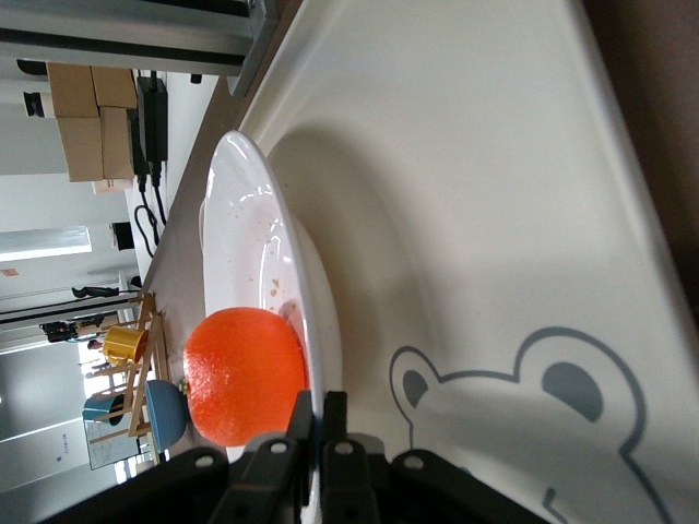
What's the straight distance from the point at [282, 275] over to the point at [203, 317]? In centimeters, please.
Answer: roughly 32.9 centimeters
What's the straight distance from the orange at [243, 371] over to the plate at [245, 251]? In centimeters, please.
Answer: roughly 10.7 centimeters
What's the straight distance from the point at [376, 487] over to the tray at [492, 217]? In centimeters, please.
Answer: roughly 8.3 centimeters
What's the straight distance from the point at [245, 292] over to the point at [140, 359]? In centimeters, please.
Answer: roughly 76.7 centimeters
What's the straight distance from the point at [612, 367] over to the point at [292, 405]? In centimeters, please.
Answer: roughly 14.6 centimeters
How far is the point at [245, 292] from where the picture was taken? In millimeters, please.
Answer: roughly 298 millimeters
